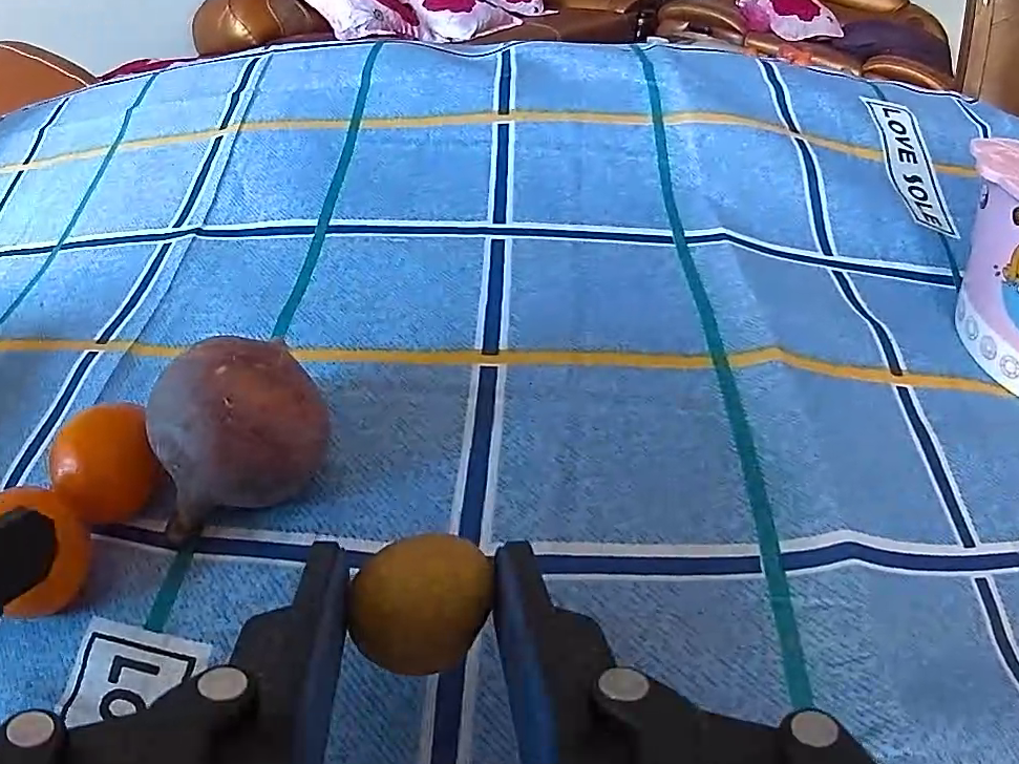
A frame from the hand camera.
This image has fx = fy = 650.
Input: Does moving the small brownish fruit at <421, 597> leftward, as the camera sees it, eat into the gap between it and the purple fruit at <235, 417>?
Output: yes
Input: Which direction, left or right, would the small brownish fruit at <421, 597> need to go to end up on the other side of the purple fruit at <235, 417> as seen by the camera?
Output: left
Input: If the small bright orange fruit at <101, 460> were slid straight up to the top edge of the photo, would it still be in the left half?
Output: yes
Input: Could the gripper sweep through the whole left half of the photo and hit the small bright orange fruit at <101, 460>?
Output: yes
